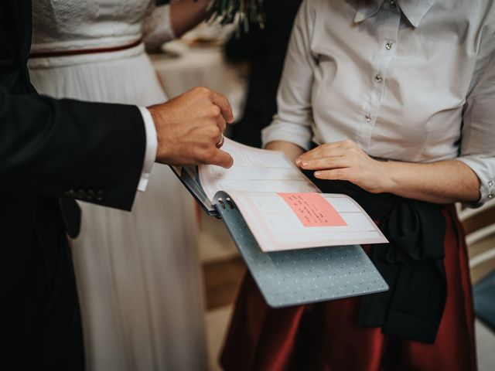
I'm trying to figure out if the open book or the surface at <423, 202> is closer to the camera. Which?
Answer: open book
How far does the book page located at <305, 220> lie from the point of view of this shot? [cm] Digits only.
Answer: 64.2
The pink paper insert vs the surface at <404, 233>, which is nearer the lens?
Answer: pink paper insert
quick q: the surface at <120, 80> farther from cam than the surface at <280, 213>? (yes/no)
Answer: yes
